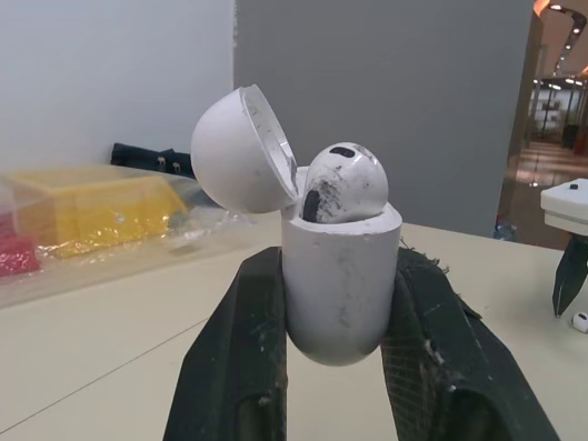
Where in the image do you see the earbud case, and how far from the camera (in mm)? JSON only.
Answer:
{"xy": [341, 282], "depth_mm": 71}

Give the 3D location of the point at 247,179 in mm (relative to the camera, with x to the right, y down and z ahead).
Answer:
(-8, -7, 73)

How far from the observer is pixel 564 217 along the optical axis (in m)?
0.32

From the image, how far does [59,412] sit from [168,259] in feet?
0.82

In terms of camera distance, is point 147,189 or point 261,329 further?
point 147,189

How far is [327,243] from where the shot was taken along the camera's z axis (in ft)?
0.23

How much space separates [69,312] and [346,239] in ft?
1.19

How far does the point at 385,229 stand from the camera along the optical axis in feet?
0.23

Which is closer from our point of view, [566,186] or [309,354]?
[309,354]

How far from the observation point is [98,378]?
27.9 cm

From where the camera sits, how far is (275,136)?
77 millimetres

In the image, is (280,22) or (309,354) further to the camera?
(280,22)

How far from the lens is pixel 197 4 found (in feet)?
2.66

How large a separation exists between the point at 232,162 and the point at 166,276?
40.1cm

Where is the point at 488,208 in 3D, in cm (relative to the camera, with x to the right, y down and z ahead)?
(36.6, -2.3, 82.2)

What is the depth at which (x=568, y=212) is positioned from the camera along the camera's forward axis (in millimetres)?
313

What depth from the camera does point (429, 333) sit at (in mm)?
64

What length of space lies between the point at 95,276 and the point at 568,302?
0.43m
